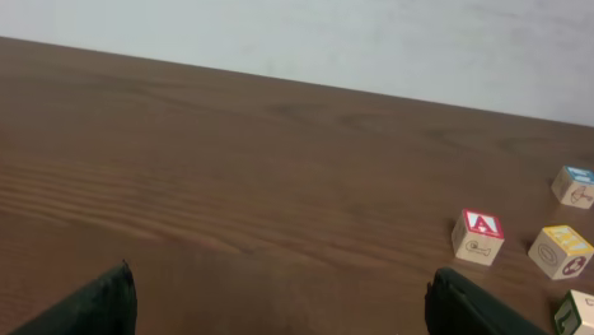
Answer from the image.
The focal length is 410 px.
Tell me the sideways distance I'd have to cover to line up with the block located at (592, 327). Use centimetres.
right 20.0

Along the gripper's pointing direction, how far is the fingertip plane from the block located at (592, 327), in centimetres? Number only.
11.3

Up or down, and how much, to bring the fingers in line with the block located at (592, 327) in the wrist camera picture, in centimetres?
down 15.0

